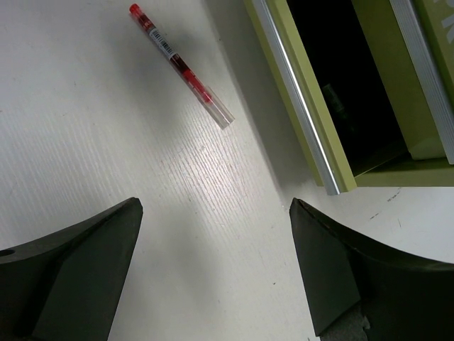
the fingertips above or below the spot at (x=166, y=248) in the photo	Above.
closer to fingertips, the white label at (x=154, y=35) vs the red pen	The red pen.
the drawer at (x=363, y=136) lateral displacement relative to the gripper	Right by 5.8 inches.
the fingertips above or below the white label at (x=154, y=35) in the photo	Below.
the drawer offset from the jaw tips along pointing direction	5.2 inches.
